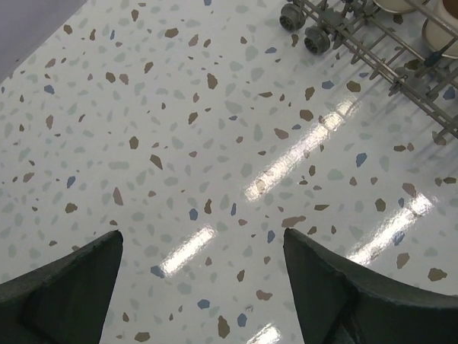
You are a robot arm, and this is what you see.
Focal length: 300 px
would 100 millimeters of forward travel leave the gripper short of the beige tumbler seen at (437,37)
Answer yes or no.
Yes
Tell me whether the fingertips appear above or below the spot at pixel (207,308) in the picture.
Above
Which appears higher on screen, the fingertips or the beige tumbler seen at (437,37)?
The beige tumbler seen at (437,37)
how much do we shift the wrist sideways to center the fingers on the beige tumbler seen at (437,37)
Right: 249 millimeters
